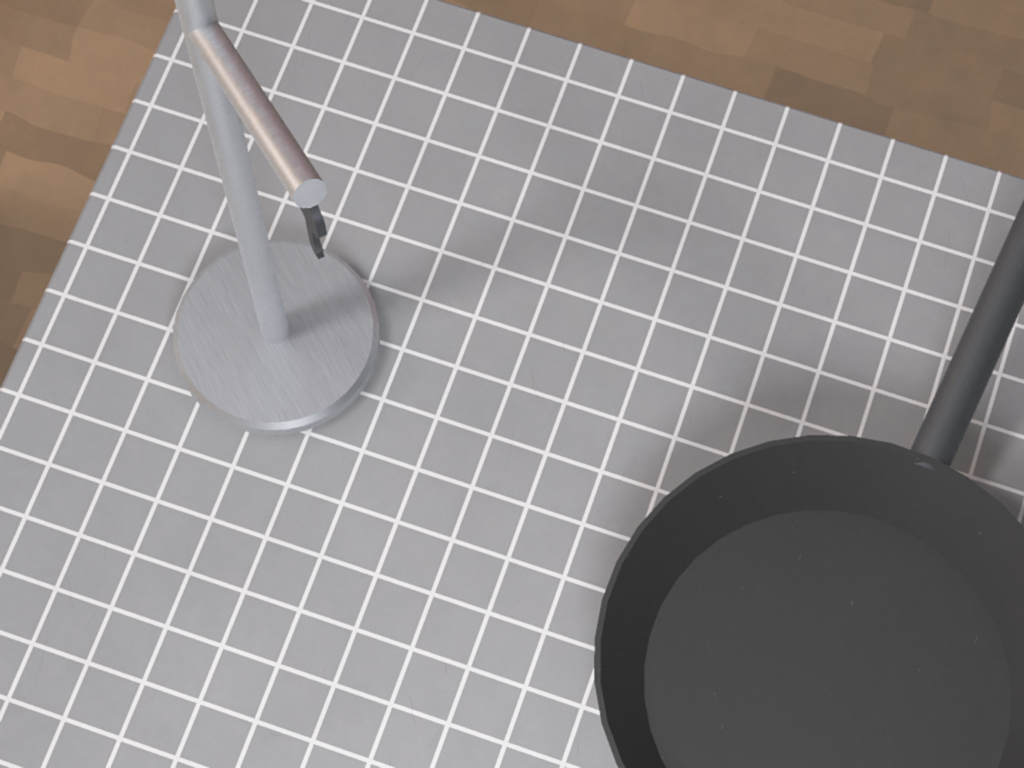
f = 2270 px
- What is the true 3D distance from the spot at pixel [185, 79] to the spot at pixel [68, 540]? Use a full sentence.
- The real-world distance between the spot at pixel [185, 79] and the spot at pixel [68, 540] is approximately 275 mm.
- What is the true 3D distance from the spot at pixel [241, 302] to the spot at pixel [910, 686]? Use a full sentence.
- The real-world distance between the spot at pixel [241, 302] and the spot at pixel [910, 686] is approximately 403 mm.
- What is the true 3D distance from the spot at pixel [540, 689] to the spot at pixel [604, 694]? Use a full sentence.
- The real-world distance between the spot at pixel [540, 689] and the spot at pixel [604, 694] is approximately 54 mm.
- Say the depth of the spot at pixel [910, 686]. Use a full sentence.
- In camera coordinates, the spot at pixel [910, 686] has a depth of 1149 mm.
